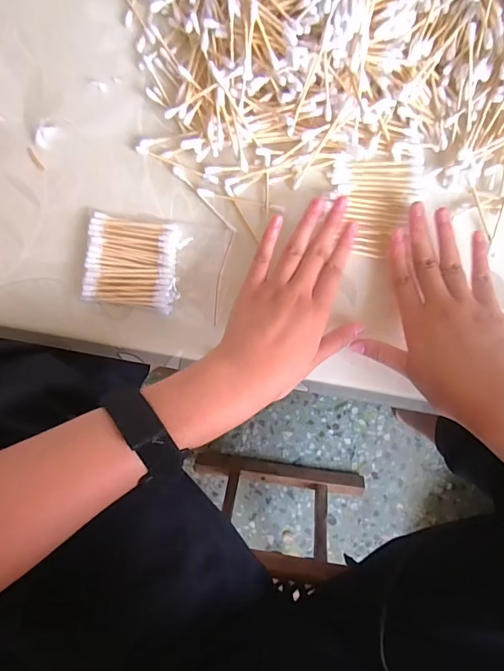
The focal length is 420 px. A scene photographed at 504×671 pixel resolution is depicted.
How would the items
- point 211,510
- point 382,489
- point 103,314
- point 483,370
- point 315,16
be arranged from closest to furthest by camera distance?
point 483,370
point 315,16
point 103,314
point 211,510
point 382,489

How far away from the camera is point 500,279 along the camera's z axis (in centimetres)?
33.4

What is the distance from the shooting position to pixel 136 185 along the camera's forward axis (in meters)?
0.351

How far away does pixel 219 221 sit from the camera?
0.343 meters

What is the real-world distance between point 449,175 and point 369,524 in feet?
2.072

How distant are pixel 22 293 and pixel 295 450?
1.771 feet

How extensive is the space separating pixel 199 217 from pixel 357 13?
0.167 m

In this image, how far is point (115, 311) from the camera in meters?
0.354

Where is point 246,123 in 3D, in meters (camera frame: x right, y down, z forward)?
(-0.003, -0.159, 0.333)

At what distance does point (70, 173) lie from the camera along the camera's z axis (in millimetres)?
354

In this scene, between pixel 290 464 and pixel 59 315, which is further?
pixel 290 464

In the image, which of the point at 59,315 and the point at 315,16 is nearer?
the point at 315,16

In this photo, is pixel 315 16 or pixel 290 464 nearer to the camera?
pixel 315 16

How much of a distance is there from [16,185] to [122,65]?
0.127 metres

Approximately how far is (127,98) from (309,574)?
1.606ft

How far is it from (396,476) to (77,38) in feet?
2.425

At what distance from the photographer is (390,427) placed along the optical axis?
2.403ft

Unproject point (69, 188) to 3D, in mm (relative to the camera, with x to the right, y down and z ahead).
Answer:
(-147, -117, 355)

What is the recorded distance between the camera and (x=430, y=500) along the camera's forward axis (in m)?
0.729

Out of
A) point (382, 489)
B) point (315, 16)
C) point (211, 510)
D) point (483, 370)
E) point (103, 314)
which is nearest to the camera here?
point (483, 370)

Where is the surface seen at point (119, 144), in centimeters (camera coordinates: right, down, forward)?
(-10.5, -15.0, 35.0)

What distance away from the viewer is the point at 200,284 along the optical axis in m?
0.344

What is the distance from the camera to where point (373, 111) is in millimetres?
322
